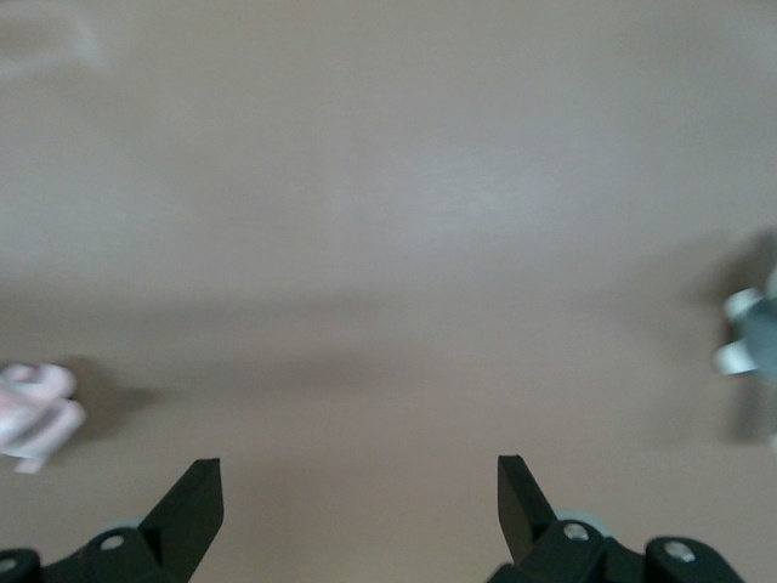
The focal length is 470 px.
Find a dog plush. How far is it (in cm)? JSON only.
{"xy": [38, 412], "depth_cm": 58.5}
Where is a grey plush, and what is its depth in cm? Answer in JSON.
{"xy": [753, 334], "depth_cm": 56.4}
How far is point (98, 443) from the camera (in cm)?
66.0
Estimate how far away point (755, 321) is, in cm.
56.4
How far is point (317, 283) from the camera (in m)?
0.629
